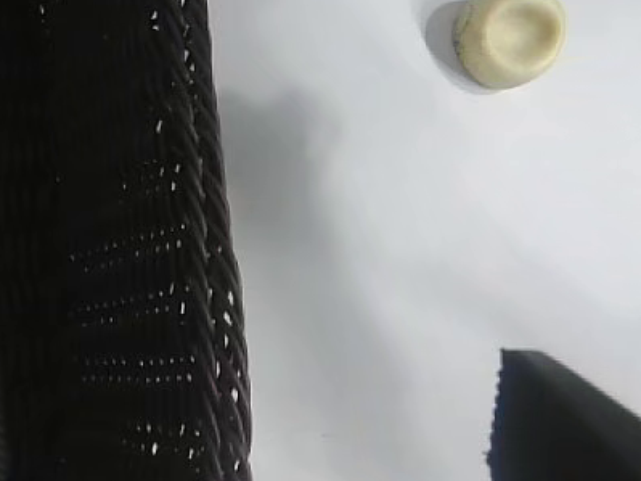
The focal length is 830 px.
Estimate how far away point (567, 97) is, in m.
0.56
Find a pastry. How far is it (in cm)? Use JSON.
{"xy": [513, 34], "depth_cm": 49.9}
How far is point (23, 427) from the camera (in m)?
0.34
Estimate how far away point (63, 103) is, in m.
0.37
